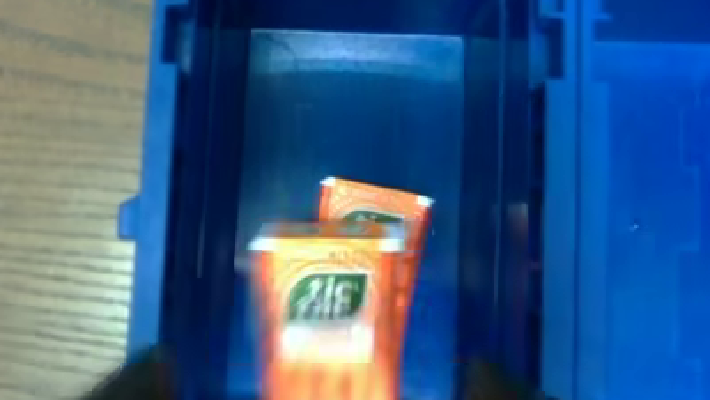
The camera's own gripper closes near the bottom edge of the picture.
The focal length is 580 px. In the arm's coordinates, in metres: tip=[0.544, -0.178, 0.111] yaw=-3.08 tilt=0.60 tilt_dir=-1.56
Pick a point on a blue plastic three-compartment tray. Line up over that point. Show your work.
Blue plastic three-compartment tray: at (493, 50)
Spot straight below the gripper: (312, 333)
Offset right in the image: about 0.052 m
Offset up in the image: about 0.083 m
Image right, in the arm's axes = (cos(yaw), sin(yaw)) = (cos(-3.08), sin(-3.08)) = (-0.998, -0.062)
Image up, in the arm's axes = (-sin(yaw), cos(yaw)) = (0.062, -0.998)
Move = offset right * image right + offset up * image up = 0.052 * (-0.998, -0.062) + 0.083 * (0.062, -0.998) = (-0.047, -0.086) m
New position = tip + move = (0.544, -0.178) + (-0.047, -0.086) = (0.497, -0.264) m
Distance to move = sqrt((-0.047)^2 + (-0.086)^2) = 0.098 m
Lined up before moving (within 0.02 m)? 0.098 >= 0.02, so no
